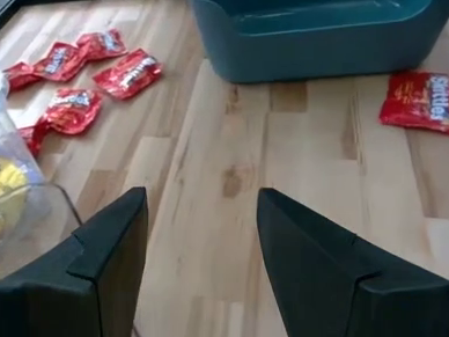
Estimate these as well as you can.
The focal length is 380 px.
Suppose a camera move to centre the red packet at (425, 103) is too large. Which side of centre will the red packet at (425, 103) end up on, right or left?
left
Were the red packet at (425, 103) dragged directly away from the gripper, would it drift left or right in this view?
right
